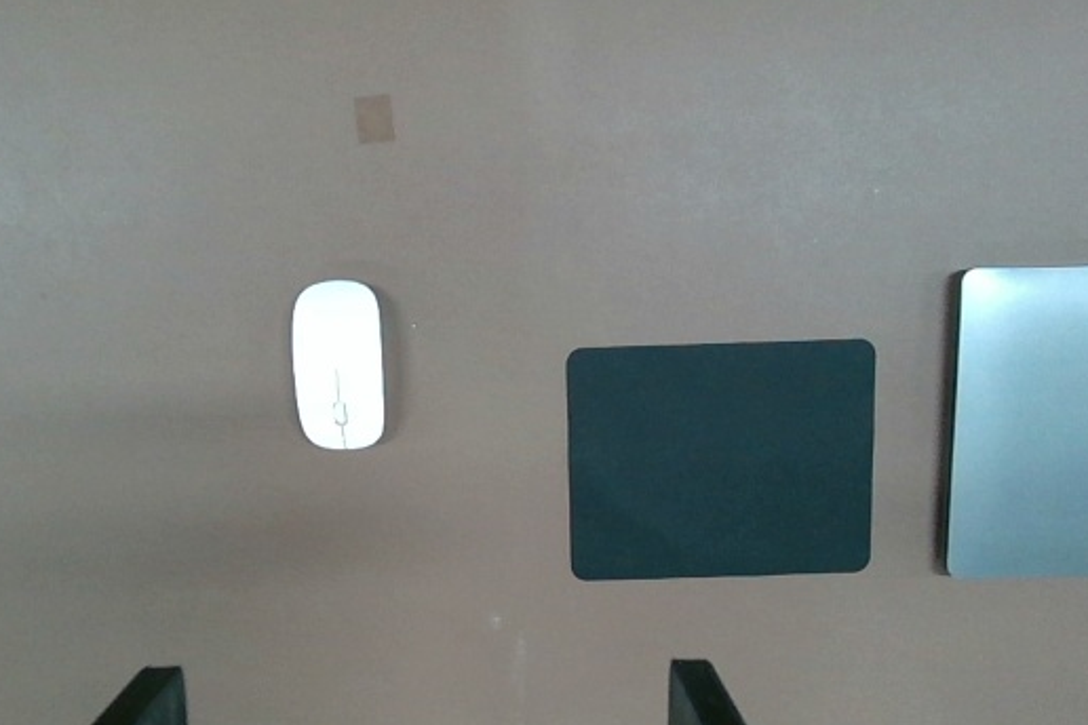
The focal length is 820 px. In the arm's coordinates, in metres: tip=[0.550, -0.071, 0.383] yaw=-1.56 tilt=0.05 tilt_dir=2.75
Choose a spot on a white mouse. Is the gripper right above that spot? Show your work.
White mouse: pixel (338, 329)
Spot straight below the gripper: (480, 381)
Error right in the picture ≈ -0.093 m
Error up in the picture ≈ 0.038 m
Picture right, in the arm's axes = (cos(yaw), sin(yaw)) = (cos(-1.56), sin(-1.56)) = (0.011, -1.000)
Picture up, in the arm's axes = (-sin(yaw), cos(yaw)) = (1.000, 0.011)
Move = error right * picture right + error up * picture up = -0.093 * (0.011, -1.000) + 0.038 * (1.000, 0.011) = (0.037, 0.093) m
Goal = tip + move = (0.550, -0.071) + (0.037, 0.093) = (0.587, 0.022) m
Distance to move = sqrt(0.037^2 + 0.093^2) = 0.100 m
Lined up (within 0.02 m)? 0.100 >= 0.02, so no
